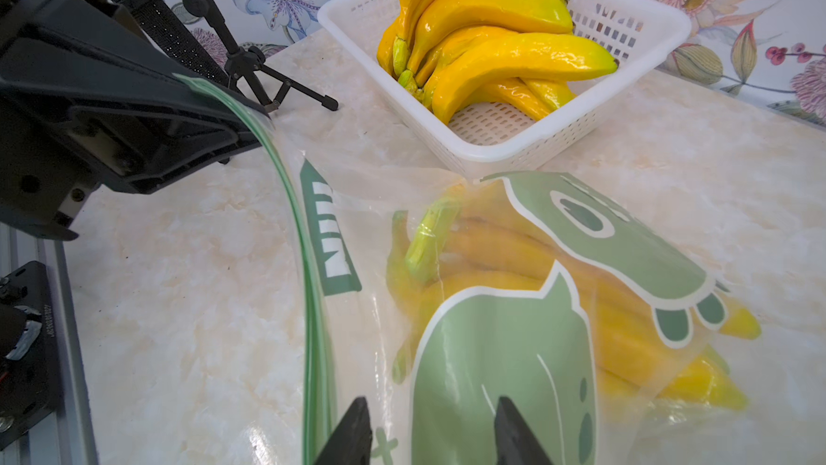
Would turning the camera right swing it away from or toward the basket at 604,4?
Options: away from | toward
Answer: toward
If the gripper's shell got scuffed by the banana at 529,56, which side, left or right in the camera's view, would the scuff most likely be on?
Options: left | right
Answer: right
